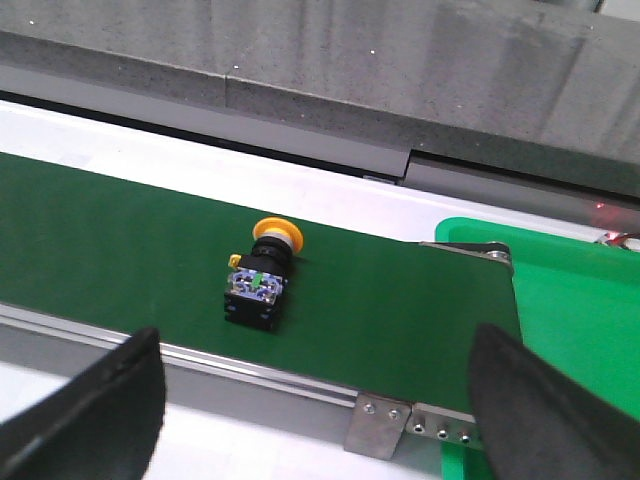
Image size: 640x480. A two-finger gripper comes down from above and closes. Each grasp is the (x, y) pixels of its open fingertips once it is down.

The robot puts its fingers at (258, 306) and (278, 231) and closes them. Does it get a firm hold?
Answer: No

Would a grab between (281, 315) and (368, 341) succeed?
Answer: No

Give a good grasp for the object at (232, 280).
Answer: [[236, 236], [305, 298]]

